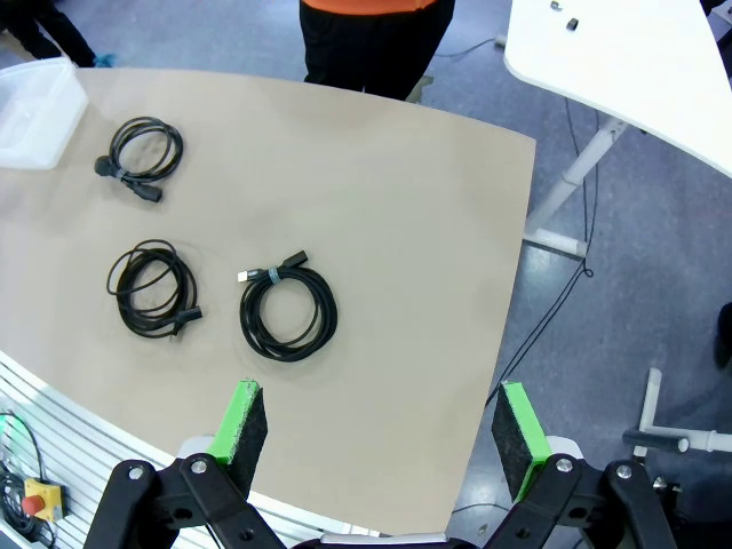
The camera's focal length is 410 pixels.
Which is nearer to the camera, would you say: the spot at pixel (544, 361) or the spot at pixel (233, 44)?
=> The spot at pixel (544, 361), by the look of it.
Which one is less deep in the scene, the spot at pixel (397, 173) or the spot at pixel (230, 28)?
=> The spot at pixel (397, 173), by the look of it.
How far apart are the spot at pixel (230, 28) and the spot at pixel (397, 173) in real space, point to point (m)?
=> About 1.91 meters, straight-line.
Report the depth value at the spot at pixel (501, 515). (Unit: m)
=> The spot at pixel (501, 515) sits about 1.29 meters away.
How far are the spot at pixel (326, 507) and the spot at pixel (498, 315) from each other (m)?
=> Close to 0.33 meters.
